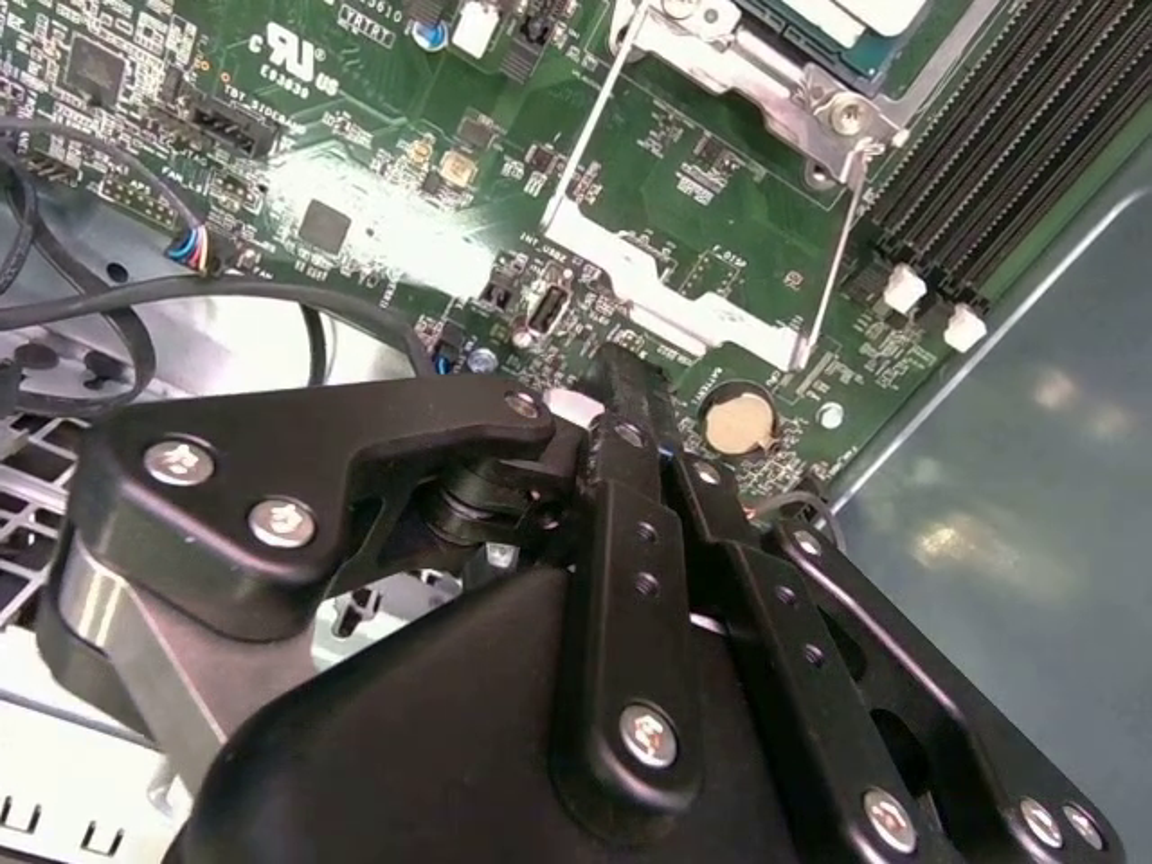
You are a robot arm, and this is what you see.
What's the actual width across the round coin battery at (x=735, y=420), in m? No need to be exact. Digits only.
0.02

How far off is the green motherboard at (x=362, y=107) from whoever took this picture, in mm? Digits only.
168

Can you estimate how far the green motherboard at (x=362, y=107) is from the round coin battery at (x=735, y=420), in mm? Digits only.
127

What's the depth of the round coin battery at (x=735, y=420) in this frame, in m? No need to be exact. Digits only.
0.20

